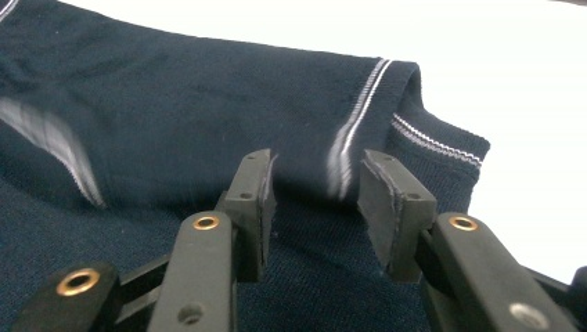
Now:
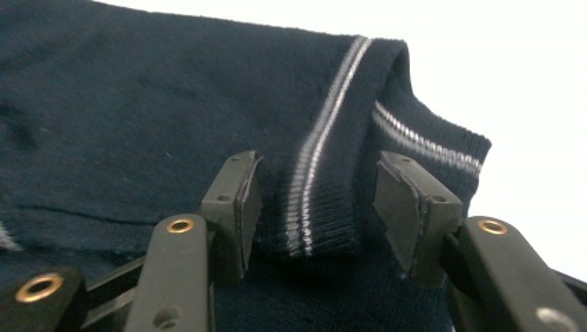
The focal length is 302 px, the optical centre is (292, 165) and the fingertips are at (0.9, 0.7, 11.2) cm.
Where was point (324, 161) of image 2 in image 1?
[350, 155]
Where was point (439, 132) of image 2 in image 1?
[446, 134]
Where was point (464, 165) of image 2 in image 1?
[467, 162]
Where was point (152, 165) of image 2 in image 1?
[212, 145]
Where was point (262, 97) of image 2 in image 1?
[302, 102]
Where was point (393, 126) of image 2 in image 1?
[408, 129]
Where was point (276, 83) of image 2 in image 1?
[313, 92]
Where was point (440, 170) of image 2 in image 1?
[447, 166]
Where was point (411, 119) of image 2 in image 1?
[423, 124]
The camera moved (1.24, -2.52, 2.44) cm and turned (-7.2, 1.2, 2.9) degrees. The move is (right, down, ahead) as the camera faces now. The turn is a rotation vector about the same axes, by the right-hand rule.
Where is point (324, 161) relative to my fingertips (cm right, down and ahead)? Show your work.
Match in image 1: (350, 155)
Lens distortion: small
Without the rotation = (350, 155) rotated by (7.2, -1.2, -2.9) degrees = (343, 114)
Shift in y = 114 - 161 = -47 px
Pixels from centre = 114 - 165 = -51 px
Depth = (focal length × move down - pixels from centre × move ahead) / shift = (302 × (-2.52) - (-51) × 2.44) / (-47) = (-761.04 - (-124.44)) / (-47) = -636.6 / (-47) = 13.5 cm
Right of the camera = (x - centre x) × depth / focal length = (324 - 292) × 13.5 / 302 = 1.4 cm
Down from the camera = (y - centre y) × depth / focal length = (161 - 165) × 13.5 / 302 = -0.2 cm
From the fingertips = (right, down, depth) - fingertips = (1.4, -0.2, 13.5) - (0.9, 0.7, 11.2) = (0.5, -0.9, 2.3) cm
If I closed now, would that point be between the fingertips? no
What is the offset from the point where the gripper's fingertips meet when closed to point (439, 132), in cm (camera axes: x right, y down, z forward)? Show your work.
Match in image 1: (446, 134)
Lens distortion: small
Without the rotation = (446, 134) rotated by (7.2, -1.2, -2.9) degrees = (439, 88)
Shift in y = 88 - 132 = -44 px
Pixels from centre = 88 - 165 = -77 px
Depth = (focal length × move down - pixels from centre × move ahead) / shift = (302 × (-2.52) - (-77) × 2.44) / (-44) = (-761.04 - (-187.88)) / (-44) = -573.16 / (-44) = 13.0 cm
Right of the camera = (x - centre x) × depth / focal length = (439 - 292) × 13.0 / 302 = 6.3 cm
Down from the camera = (y - centre y) × depth / focal length = (132 - 165) × 13.0 / 302 = -1.4 cm
From the fingertips = (right, down, depth) - fingertips = (6.3, -1.4, 13.0) - (0.9, 0.7, 11.2) = (5.4, -2.1, 1.8) cm
If I closed now, would that point be between the fingertips? no
